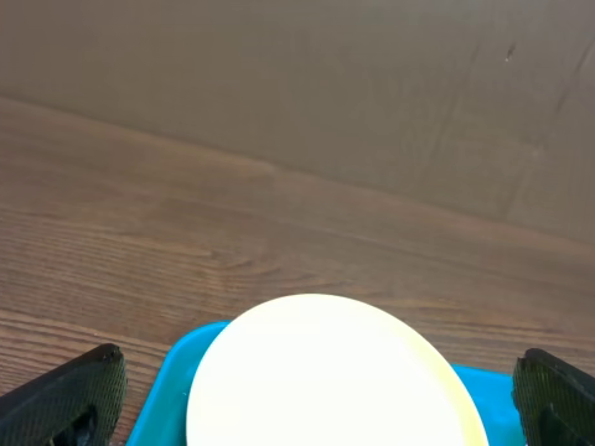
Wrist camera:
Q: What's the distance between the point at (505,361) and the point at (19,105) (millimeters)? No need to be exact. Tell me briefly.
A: The distance is about 697 mm.
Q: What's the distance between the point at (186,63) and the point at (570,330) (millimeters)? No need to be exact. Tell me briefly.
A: The distance is about 586 mm.
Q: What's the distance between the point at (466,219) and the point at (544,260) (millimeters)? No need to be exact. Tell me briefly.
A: The distance is about 121 mm.
